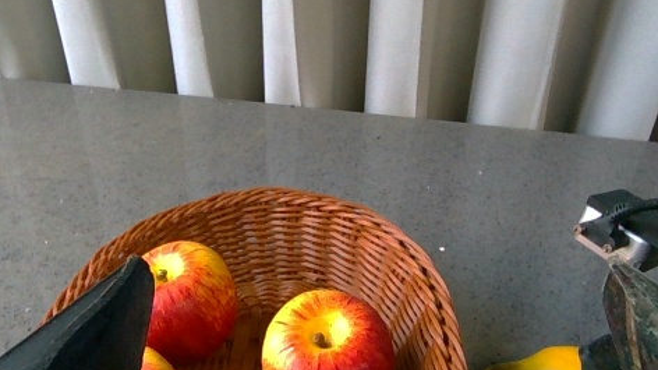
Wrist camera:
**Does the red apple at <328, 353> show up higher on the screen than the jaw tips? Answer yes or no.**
No.

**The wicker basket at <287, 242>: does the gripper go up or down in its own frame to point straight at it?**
Down.

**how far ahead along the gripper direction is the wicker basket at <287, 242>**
Around 25.4 cm.

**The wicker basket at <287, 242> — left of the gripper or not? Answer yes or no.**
Yes.

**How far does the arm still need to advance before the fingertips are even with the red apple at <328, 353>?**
Around 11.8 cm.

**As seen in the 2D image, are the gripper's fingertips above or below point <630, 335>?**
Above.

